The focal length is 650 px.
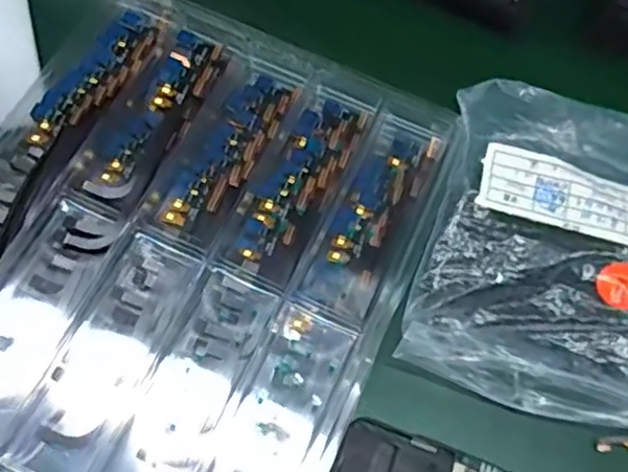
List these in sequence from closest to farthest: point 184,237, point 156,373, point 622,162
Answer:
1. point 156,373
2. point 184,237
3. point 622,162

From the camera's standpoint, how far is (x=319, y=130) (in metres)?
0.361

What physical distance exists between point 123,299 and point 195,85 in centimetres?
12.9

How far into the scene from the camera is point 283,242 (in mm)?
329

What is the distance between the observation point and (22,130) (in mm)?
339

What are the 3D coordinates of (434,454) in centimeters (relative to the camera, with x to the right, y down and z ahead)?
(5.2, 9.5, 27.6)

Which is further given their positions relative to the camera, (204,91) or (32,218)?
(204,91)

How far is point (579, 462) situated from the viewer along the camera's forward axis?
31.0 centimetres

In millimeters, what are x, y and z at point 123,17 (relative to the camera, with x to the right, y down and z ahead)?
(-108, -123, 375)

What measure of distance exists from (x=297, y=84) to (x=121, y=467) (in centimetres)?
22.3

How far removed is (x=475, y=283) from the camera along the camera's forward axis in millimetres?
329

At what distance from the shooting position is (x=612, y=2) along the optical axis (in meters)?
0.417

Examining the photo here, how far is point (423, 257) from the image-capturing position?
33.4cm

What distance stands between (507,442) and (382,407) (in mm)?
65

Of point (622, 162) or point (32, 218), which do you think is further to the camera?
point (622, 162)

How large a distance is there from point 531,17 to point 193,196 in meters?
0.241

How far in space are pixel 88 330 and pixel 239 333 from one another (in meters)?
0.070

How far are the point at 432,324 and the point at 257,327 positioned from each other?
0.087 meters

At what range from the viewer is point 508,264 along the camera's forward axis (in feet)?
1.087

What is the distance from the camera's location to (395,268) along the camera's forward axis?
1.093 ft

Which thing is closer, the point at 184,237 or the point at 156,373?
the point at 156,373

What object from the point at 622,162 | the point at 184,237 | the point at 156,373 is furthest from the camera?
the point at 622,162

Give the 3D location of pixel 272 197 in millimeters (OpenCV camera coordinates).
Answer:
(-22, -20, 340)
